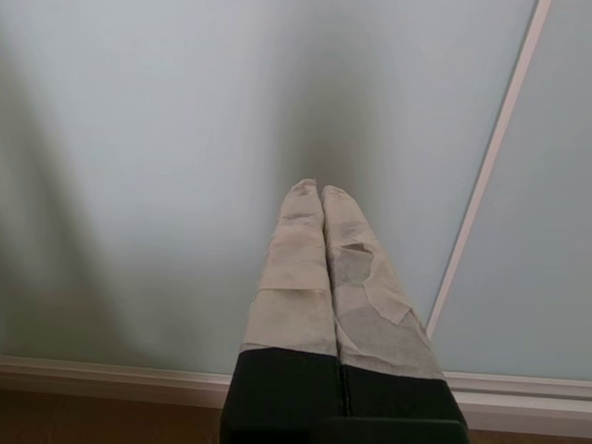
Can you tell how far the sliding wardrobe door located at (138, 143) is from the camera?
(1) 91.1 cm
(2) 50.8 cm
2
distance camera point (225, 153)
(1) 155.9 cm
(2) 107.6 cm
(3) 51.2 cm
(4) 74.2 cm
3
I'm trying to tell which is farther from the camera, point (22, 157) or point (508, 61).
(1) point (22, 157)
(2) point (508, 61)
1
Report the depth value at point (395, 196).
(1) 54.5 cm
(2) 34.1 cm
1
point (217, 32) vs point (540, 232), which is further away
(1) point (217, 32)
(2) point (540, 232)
2
